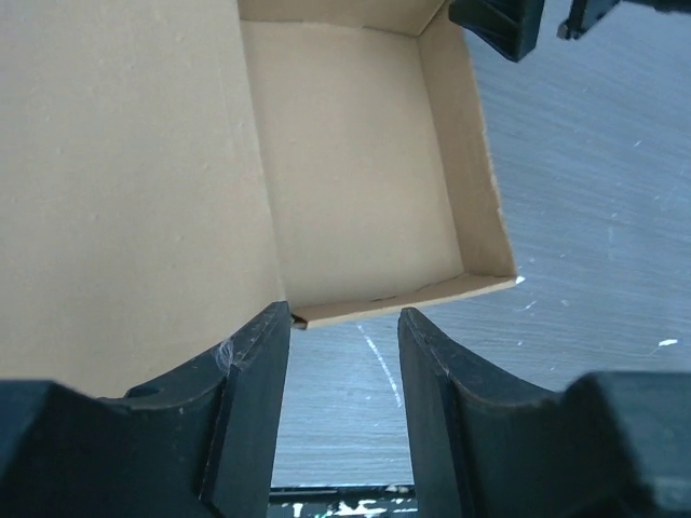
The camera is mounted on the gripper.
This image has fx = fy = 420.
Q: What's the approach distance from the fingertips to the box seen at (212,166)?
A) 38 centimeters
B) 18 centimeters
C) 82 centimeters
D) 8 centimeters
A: B
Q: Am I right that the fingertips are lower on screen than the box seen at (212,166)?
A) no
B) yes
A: B
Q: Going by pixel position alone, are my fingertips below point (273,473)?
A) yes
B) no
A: B
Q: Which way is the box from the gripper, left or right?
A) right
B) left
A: B
